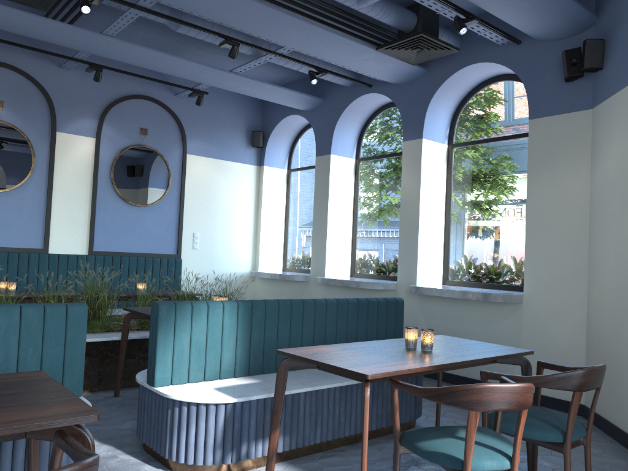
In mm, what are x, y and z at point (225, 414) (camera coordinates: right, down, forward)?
(-495, 1008, 3056)

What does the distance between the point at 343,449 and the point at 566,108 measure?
142 inches

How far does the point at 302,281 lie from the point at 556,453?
14.8 ft

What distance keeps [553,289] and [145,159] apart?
17.9 feet

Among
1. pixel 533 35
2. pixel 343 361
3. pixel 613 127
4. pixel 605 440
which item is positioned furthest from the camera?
pixel 533 35

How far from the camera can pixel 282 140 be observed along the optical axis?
8796 mm

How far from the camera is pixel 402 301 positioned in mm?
4594

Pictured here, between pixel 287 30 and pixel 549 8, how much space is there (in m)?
2.29

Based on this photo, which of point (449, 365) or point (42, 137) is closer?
point (449, 365)

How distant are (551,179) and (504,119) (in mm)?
1235

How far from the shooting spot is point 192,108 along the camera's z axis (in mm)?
8020

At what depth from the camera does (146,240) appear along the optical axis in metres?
7.57

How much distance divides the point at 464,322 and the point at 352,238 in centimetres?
245

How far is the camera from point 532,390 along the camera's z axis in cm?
226

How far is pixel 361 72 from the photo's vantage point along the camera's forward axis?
246 inches

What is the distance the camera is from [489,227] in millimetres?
6071

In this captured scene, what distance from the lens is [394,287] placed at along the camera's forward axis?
6.38 meters

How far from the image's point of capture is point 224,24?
5.31 m

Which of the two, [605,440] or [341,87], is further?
[341,87]

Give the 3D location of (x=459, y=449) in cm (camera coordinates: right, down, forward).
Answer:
(62, 91, 231)

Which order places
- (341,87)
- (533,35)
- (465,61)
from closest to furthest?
1. (533,35)
2. (465,61)
3. (341,87)

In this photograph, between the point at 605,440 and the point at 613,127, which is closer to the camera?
the point at 605,440

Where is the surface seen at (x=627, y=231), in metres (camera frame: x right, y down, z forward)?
(2.34, -0.03, 4.05)
